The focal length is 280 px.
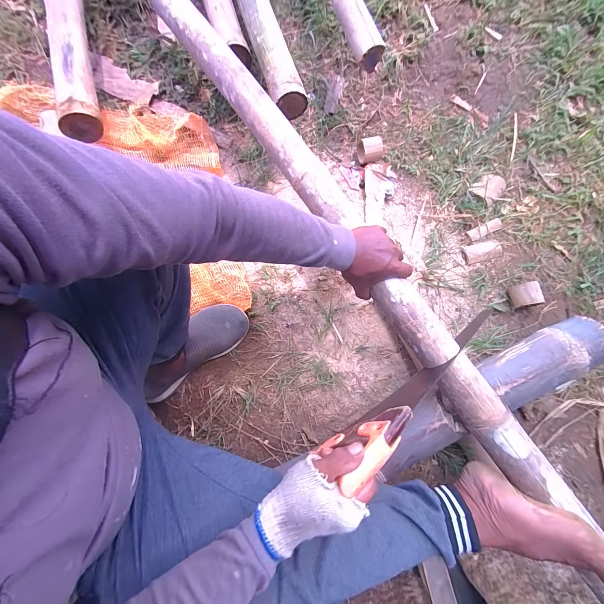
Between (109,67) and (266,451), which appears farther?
(109,67)

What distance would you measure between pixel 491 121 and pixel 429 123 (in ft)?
0.571

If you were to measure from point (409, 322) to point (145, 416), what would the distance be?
45.1 cm

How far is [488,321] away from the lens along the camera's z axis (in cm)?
69.9

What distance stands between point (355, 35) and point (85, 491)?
2.777 feet

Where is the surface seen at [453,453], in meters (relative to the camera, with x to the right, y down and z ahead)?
(0.316, 0.316, 0.576)

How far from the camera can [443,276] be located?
0.708 metres

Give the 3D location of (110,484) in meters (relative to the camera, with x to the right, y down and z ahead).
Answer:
(-0.193, 0.183, 0.278)

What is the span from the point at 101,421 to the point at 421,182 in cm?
86.5

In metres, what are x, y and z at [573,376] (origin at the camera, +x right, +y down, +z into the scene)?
(0.485, 0.133, 0.495)

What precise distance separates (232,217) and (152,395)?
45.9 cm

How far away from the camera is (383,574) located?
398 mm

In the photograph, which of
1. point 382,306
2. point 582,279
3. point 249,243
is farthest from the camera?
point 582,279

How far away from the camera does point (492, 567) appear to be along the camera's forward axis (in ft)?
1.816

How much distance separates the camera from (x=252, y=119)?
0.524m

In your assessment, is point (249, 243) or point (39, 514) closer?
point (39, 514)

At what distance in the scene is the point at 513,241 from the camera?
748 millimetres

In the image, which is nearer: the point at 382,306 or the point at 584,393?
the point at 382,306

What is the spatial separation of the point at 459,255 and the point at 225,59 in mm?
701

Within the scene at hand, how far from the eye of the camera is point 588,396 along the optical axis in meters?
0.642

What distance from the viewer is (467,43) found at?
2.680 feet

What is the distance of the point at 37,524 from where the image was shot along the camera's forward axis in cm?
19.0

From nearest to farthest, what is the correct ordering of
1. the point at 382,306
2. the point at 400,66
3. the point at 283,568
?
the point at 283,568 < the point at 382,306 < the point at 400,66
